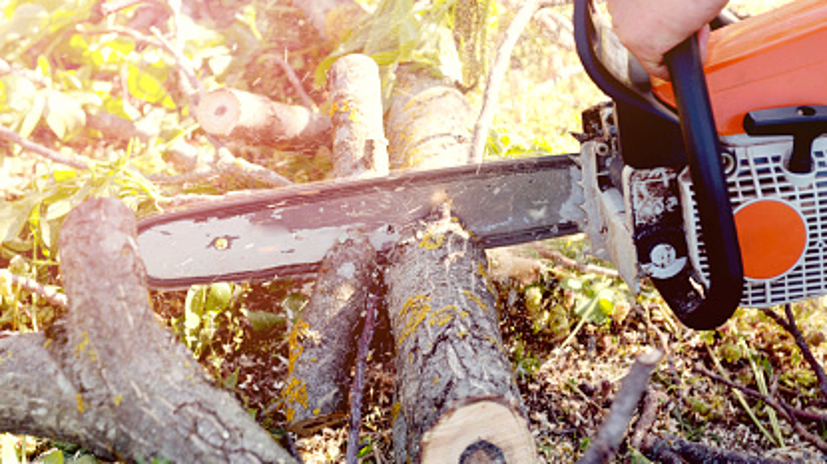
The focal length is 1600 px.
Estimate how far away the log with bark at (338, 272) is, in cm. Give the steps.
Edge pixels: (369, 58), (314, 418)
True size ≈ 28.6 cm
Size in the image = √((369 - 314)² + (418 - 58)²) = 364 px
Depth = focal length · true size / size in the image = 1600 · 28.6 / 364 = 125.7 cm
